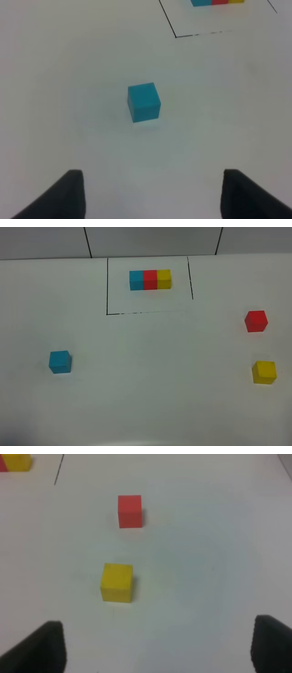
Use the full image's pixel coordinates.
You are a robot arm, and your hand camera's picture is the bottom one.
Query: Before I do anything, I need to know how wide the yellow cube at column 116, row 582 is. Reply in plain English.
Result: Probably around 4.4 cm.
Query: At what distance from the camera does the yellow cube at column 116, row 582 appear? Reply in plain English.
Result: Close to 31.6 cm.
